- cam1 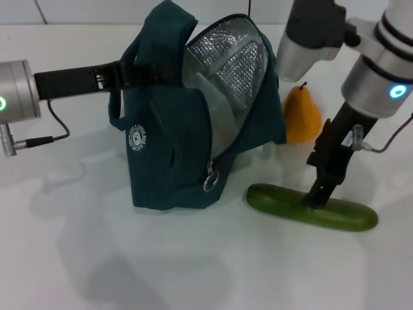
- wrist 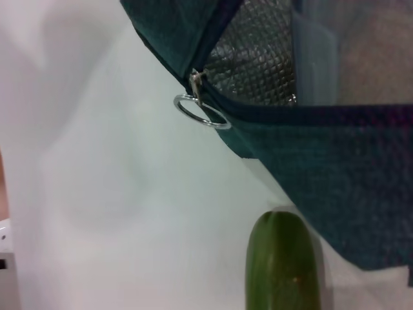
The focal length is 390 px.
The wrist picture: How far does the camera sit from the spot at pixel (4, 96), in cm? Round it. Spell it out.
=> thirty-two centimetres
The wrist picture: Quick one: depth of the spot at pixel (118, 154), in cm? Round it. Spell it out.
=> twenty-nine centimetres
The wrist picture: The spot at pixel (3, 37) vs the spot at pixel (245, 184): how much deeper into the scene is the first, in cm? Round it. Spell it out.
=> eight centimetres
